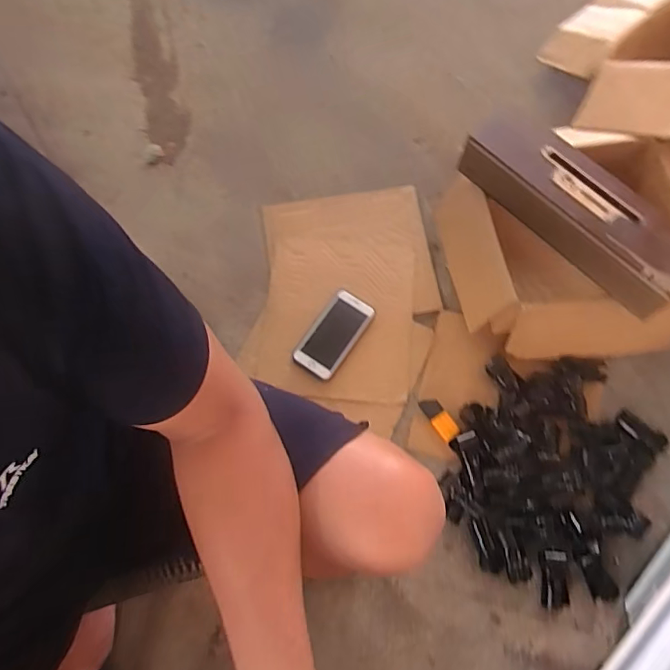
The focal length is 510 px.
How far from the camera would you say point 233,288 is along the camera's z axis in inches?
37.49

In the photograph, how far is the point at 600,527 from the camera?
0.763 m

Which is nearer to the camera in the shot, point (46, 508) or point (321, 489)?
point (321, 489)

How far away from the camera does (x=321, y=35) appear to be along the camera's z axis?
118.9 centimetres

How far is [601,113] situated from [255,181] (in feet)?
2.160

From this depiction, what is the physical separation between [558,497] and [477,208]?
52.5 cm

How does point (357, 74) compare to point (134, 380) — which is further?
point (357, 74)

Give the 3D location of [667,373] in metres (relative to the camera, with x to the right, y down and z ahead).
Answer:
(0.572, 0.066, 0.874)

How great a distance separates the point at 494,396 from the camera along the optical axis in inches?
33.16

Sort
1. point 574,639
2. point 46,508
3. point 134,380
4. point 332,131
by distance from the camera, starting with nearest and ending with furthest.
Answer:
1. point 134,380
2. point 46,508
3. point 574,639
4. point 332,131

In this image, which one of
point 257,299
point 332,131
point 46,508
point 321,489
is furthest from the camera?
point 332,131

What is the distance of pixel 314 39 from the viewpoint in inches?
46.84

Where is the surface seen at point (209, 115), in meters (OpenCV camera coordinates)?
(-0.275, -0.480, 1.114)

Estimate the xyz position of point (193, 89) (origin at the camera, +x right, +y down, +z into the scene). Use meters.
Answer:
(-0.315, -0.548, 1.135)

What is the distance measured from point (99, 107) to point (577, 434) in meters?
1.189

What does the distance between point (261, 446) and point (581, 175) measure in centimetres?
63.8

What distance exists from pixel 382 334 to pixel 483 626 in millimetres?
482

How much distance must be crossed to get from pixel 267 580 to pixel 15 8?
5.574ft

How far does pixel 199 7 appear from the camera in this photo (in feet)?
4.139

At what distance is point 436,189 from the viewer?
1007 mm

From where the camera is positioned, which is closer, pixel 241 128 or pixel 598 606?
pixel 598 606

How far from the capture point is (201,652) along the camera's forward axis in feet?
2.534

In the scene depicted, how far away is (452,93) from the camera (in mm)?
1071
